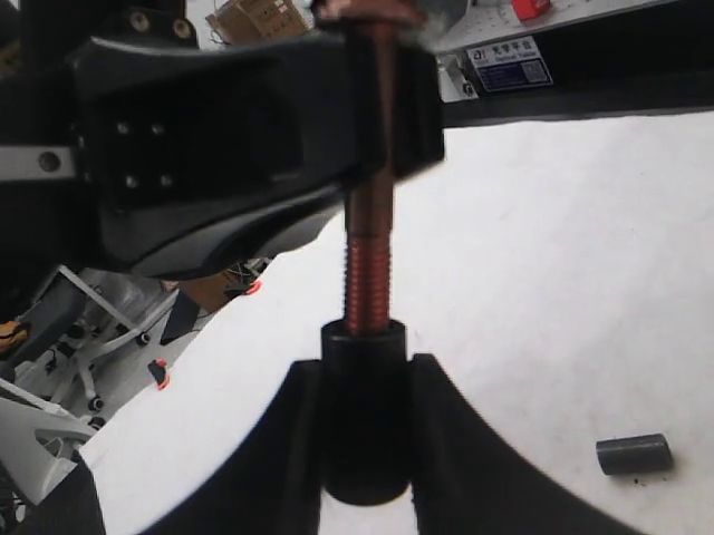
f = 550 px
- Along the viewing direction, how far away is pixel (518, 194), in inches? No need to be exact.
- Maybe 21in.
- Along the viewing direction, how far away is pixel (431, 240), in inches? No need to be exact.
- Maybe 22in.
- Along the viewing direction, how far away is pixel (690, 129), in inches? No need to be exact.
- Maybe 19in.
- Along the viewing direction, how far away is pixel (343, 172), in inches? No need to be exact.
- Maybe 4in.
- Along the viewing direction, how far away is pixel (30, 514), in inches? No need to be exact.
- Maybe 24in.
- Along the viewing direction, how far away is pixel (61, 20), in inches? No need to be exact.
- Maybe 7in.
